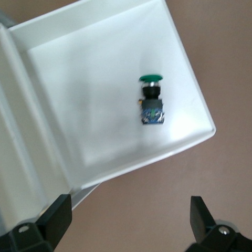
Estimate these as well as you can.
[request] How deep is the button located at (x=150, y=102) relative to the fingertips, in the gripper's pointing direction?
[reply] 6.5 inches
[request] how far from the drawer located at (x=81, y=94) are the gripper tips right now
[reply] 9.4 inches
[request] What is the two-direction offset between the gripper axis and the button located at (x=150, y=102)?
[reply] right: 0.8 inches, up: 3.1 inches
